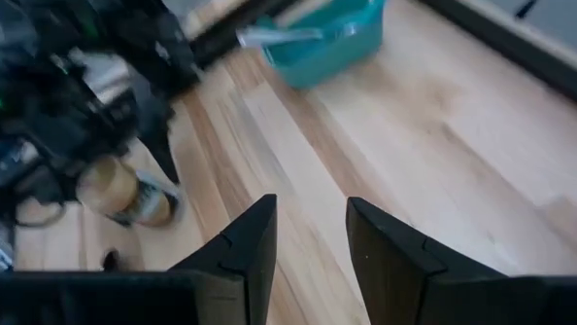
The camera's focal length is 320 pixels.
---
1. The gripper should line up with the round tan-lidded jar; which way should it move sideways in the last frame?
left
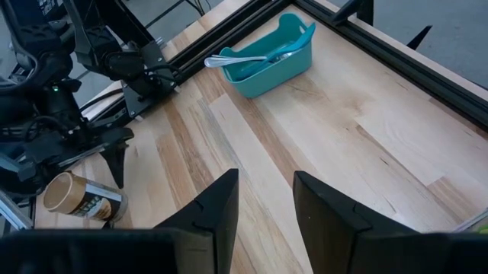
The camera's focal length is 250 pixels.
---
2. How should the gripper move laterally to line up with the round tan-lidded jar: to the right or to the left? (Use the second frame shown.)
left
